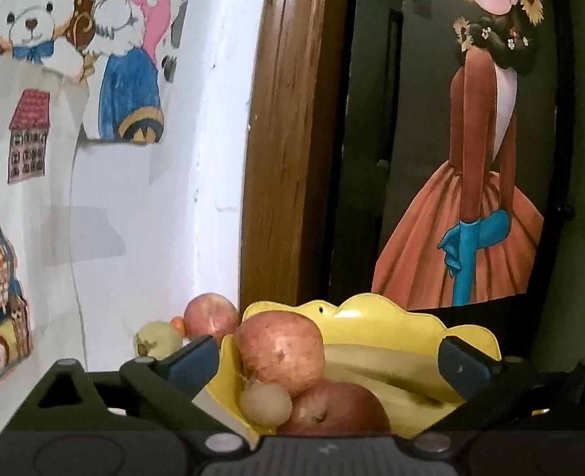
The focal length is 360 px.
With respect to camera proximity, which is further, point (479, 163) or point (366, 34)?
point (479, 163)

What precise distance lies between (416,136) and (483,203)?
0.860 ft

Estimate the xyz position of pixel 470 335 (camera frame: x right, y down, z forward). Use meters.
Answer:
(0.149, 0.082, 0.266)

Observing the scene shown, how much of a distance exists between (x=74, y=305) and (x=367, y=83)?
586 millimetres

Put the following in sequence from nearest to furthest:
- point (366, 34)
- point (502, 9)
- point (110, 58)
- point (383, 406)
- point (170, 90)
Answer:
point (383, 406), point (110, 58), point (170, 90), point (366, 34), point (502, 9)

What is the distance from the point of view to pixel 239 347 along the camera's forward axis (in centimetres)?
21.2

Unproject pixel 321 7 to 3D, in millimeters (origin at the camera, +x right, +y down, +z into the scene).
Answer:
(30, -290, 380)

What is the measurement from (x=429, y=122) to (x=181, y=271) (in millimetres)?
553

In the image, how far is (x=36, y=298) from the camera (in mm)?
208

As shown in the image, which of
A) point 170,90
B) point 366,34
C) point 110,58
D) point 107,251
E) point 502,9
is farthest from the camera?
point 502,9

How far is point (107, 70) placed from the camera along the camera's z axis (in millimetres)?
251

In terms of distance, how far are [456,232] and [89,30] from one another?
780 mm

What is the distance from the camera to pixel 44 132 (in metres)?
0.201

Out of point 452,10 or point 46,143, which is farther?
point 452,10

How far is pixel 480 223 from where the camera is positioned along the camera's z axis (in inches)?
30.56

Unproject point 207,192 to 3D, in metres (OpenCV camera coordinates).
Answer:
(-0.111, -0.059, 0.454)

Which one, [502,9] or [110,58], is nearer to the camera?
[110,58]

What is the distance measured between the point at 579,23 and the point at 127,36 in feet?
5.354

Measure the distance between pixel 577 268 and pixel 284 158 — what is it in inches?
47.40

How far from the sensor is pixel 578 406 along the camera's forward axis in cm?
5.3

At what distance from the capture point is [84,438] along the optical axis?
2.15 inches

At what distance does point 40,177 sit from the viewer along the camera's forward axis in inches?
8.07

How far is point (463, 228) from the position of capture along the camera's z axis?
760mm
